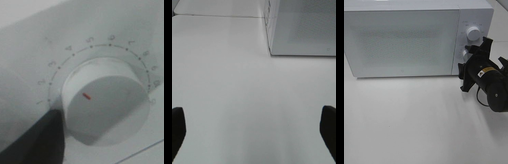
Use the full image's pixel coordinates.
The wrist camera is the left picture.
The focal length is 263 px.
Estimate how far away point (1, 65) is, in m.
0.106
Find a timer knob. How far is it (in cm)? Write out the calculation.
Position in the image: (105, 106)
Edges: (98, 57), (111, 144)
Size in the image = sqrt((111 - 98)^2 + (144 - 57)^2) = 88 px
Real size: about 3.8 cm
Depth = focal length * real size / size in the image = 263 * 3.8 / 88 = 11.4 cm
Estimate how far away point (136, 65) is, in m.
0.121
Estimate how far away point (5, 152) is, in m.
0.083
